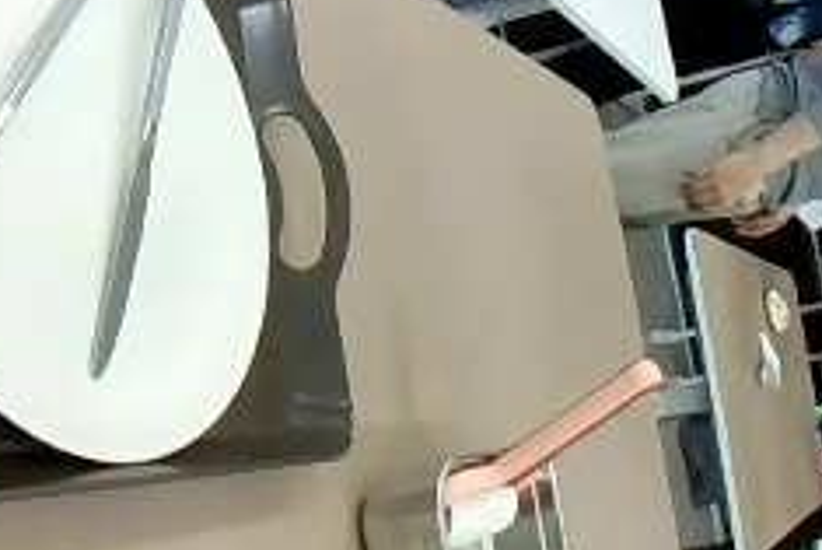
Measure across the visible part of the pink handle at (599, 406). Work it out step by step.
Physical size ≈ 10.8 cm
Edge pixels: (501, 474), (657, 367)
Apparent size = √((657 − 501)² + (474 − 367)²) = 189 px
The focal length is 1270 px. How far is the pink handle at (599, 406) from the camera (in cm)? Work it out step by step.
Distance from the camera = focal length × physical size / apparent size = 1270 × 10.8 / 189 = 72.6 cm
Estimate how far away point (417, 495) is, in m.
0.656
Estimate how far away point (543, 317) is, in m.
1.028
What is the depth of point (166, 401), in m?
0.514
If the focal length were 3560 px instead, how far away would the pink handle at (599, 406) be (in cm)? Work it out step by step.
Distance from the camera = focal length × physical size / apparent size = 3560 × 10.8 / 189 = 203.4 cm
